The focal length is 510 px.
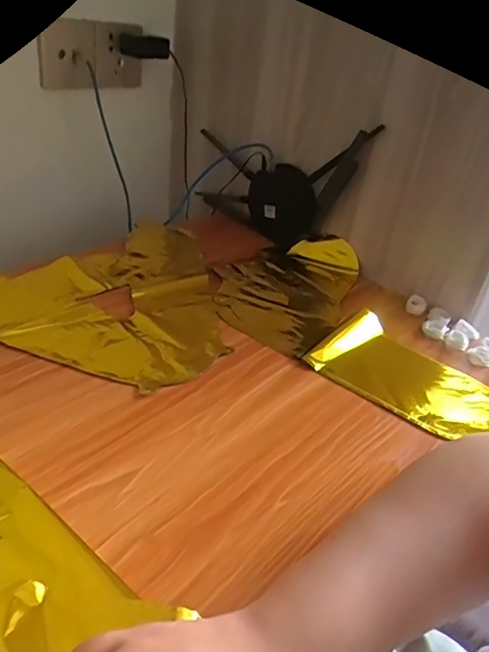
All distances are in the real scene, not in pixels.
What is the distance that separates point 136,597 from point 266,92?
2.225 ft

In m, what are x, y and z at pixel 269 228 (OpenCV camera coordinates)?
(0.039, -0.153, 0.797)

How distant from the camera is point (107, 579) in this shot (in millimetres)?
333

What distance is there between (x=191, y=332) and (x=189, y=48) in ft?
1.659

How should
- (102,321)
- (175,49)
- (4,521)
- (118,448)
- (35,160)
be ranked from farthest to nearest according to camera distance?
(35,160)
(175,49)
(102,321)
(118,448)
(4,521)

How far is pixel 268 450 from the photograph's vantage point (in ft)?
1.453

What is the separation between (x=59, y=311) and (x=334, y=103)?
1.492 ft

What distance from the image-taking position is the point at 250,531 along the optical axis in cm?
37.1

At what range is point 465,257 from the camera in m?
0.826

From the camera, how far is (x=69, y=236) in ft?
3.617

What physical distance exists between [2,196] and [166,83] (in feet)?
1.574

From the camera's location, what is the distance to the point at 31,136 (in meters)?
1.006

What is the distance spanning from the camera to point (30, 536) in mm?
350

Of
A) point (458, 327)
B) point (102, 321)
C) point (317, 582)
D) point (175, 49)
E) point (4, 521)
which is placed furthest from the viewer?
point (175, 49)

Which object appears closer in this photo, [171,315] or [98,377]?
[98,377]

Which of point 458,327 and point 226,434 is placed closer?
point 226,434

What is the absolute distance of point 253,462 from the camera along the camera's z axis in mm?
426

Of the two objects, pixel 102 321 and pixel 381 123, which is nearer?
pixel 102 321

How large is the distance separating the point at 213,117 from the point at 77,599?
72.5 centimetres

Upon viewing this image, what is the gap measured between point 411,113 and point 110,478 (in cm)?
53.1

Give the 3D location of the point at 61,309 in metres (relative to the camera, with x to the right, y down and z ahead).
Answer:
(-0.209, -0.019, 0.579)

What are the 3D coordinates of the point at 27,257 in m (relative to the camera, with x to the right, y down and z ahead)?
(-0.497, -0.157, 1.160)

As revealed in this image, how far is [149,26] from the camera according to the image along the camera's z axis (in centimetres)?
84.1
